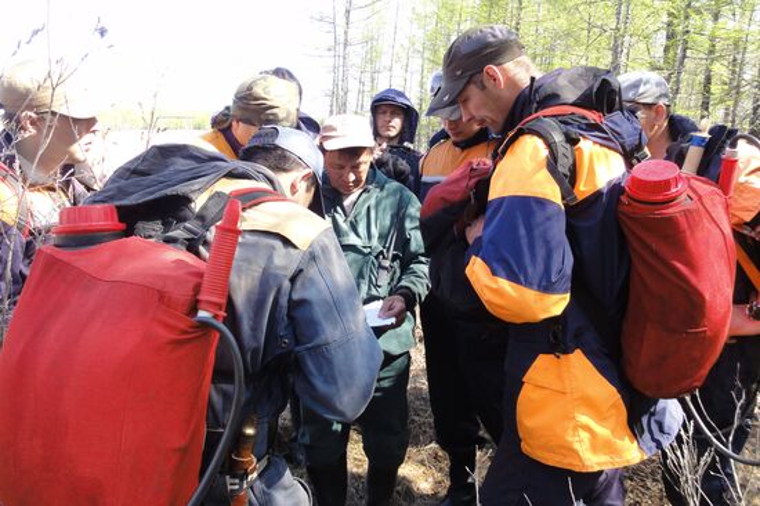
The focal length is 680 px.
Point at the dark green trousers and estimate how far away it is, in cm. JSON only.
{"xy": [371, 422], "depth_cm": 232.1}
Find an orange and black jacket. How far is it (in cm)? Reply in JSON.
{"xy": [563, 310], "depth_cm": 148.3}
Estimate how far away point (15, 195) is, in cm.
168.7
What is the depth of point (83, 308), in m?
1.117
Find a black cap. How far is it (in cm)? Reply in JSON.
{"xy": [473, 60], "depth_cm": 168.1}
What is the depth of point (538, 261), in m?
1.429
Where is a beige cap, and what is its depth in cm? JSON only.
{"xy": [267, 101], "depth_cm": 231.8}
